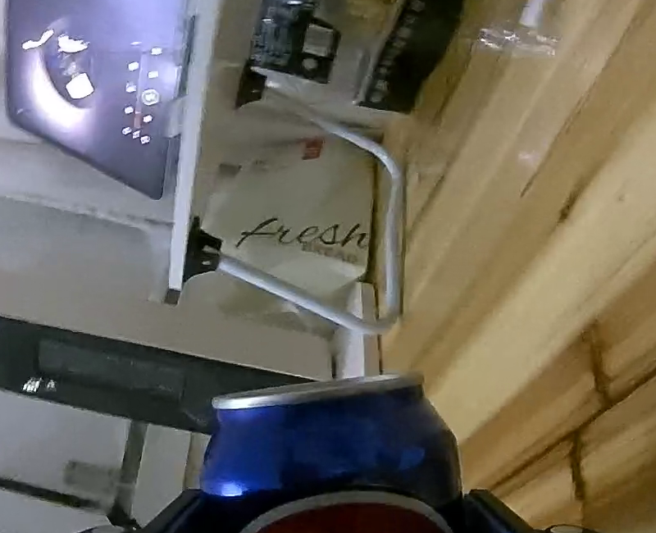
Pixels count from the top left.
> Please tell me the depth of the paper bag located at [301, 249] as seen from the camera. (in cm)
Approx. 70.9 cm.
> does the can located at [334, 512] sit closer to the lens than the wooden table located at [621, 233] does
Yes.
> How far off is the spot at pixel [157, 497] from whoever took this picture in cm?
Approx. 70.5 cm.
> Estimate the true distance between the paper bag located at [301, 249] and the can located at [334, 512]. (in cm)
Approx. 60.7 cm.
> Is the spot at pixel [571, 49] less than 40 cm from the camera?
Yes.
> How far is the spot at pixel [571, 49] located from the wooden table located at [621, 233] in cm?
Approx. 14.2 cm.
> distance from camera to the spot at pixel [154, 144] in cm?
Approx. 39.6 cm.
